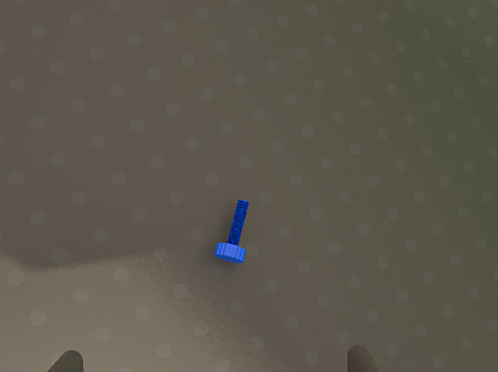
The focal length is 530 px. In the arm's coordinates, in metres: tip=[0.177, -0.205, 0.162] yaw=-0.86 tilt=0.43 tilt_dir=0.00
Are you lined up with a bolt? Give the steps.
Bolt: pixel (234, 236)
Spot straight below the gripper: (164, 346)
Offset right in the picture: about 0.032 m
Offset up in the picture: about 0.051 m
Picture right, in the arm's axes = (cos(yaw), sin(yaw)) = (cos(-0.86), sin(-0.86)) = (0.652, -0.758)
Picture up, in the arm's axes = (-sin(yaw), cos(yaw)) = (0.758, 0.652)
Move = offset right * picture right + offset up * picture up = 0.032 * (0.652, -0.758) + 0.051 * (0.758, 0.652) = (0.060, 0.009) m
Goal = tip + move = (0.177, -0.205) + (0.060, 0.009) = (0.237, -0.196) m
Length of the move = sqrt(0.060^2 + 0.009^2) = 0.061 m
Lined up (within 0.02 m)? 0.061 >= 0.02, so no
